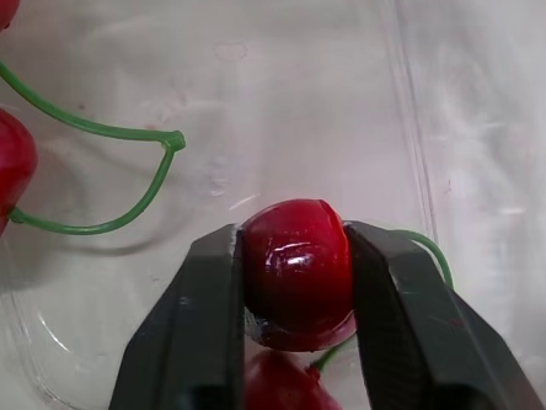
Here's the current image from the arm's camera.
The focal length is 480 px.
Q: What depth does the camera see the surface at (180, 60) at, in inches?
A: Its depth is about 4.4 in.
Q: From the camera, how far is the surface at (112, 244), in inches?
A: 4.4 in from the camera.
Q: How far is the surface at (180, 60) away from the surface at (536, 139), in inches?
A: 3.6 in
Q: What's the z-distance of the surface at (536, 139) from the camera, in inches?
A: The surface at (536, 139) sits about 5.0 in away.
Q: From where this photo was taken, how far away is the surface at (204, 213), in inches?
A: Estimated at 4.5 in.
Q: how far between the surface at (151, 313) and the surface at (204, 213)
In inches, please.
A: I get 1.8 in.
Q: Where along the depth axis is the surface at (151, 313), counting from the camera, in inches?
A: Roughly 2.8 in from the viewpoint.
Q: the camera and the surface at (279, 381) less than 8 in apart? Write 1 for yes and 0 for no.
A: 1
